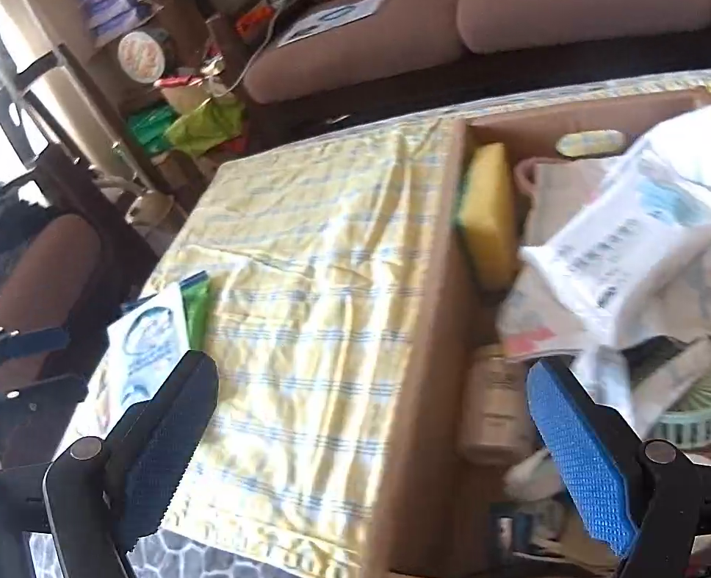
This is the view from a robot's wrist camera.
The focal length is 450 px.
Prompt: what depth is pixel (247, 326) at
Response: 447 mm

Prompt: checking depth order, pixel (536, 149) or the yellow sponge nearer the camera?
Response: The yellow sponge

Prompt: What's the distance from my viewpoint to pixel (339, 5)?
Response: 1199 mm

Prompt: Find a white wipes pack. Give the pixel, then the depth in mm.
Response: (634, 245), 234 mm

